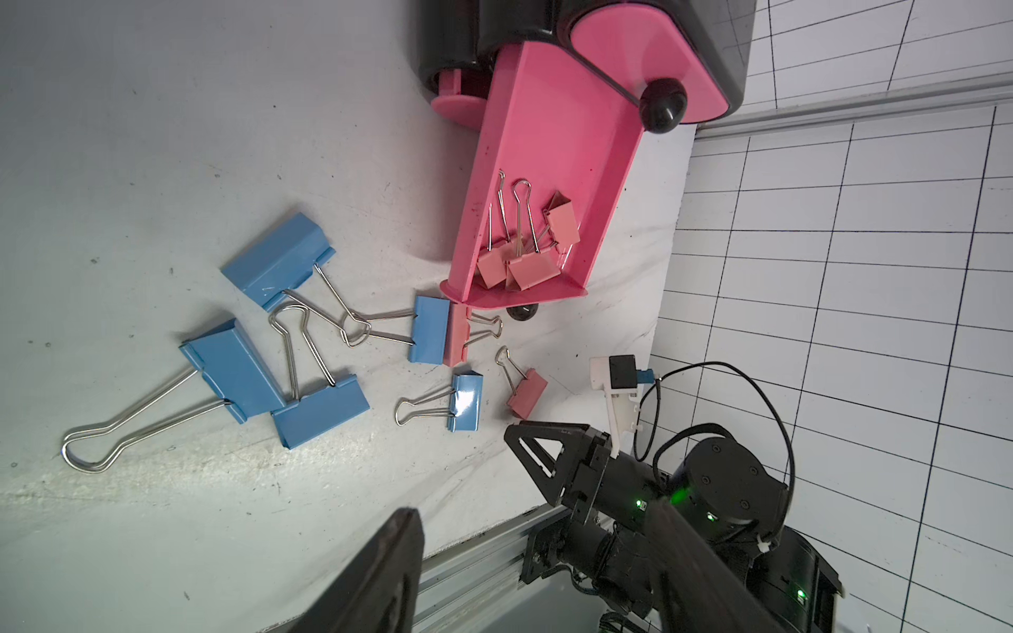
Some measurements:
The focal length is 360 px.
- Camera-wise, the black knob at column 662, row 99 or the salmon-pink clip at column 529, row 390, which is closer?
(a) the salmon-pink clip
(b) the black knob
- b
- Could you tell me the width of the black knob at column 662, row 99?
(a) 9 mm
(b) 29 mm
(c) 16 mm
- b
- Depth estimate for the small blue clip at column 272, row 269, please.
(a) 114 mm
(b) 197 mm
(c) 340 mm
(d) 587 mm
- b
